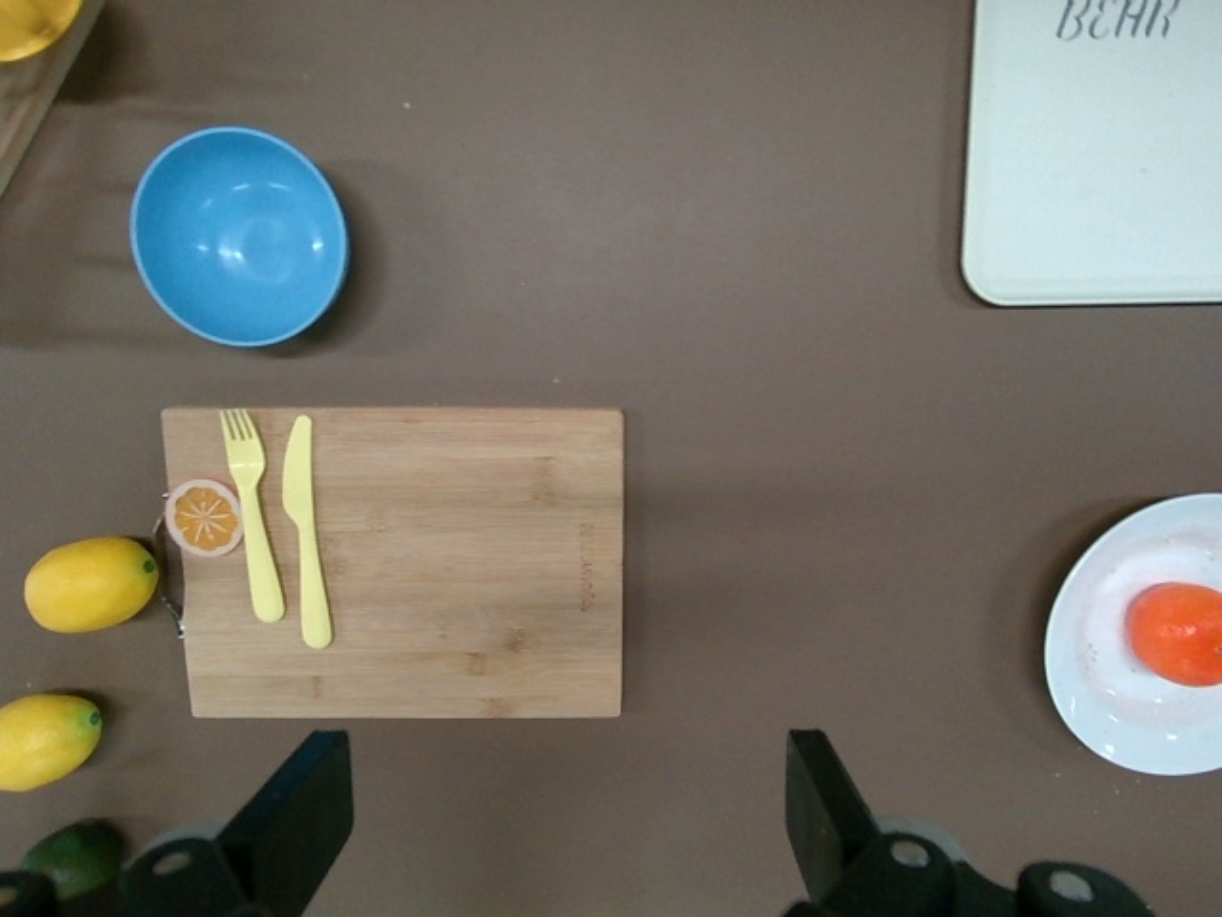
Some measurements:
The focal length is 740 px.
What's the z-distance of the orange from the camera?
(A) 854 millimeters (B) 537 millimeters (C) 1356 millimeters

(B)

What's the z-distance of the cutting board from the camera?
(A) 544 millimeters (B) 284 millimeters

(A)

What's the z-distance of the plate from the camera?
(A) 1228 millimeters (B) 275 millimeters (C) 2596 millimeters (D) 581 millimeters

(D)

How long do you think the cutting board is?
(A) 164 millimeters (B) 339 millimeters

(B)

